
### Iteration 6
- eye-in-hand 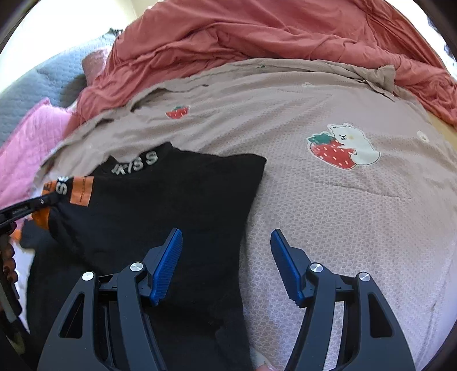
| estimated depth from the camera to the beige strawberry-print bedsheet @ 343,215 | 5 in |

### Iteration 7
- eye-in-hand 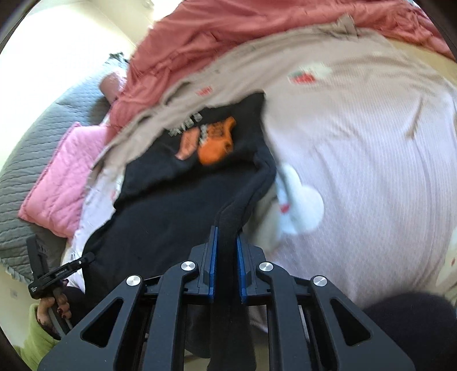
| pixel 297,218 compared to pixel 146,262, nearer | Pixel 297,218 |
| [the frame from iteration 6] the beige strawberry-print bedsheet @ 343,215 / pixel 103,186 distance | 12 in |
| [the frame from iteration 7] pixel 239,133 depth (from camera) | 11 in |
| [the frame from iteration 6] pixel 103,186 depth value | 8 in |
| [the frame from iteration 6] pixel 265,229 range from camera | 6 in |
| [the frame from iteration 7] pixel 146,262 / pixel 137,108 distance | 26 in |
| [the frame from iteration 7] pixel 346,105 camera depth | 8 in |
